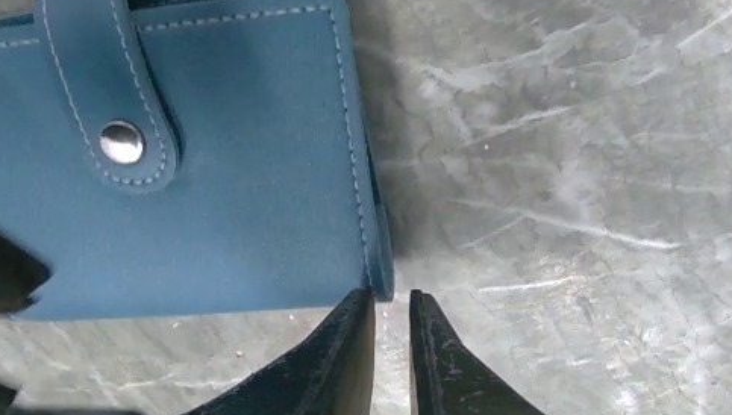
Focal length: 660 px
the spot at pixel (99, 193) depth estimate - 0.156 meters
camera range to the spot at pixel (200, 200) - 0.152 meters
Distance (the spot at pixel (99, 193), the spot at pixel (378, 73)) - 0.070 meters
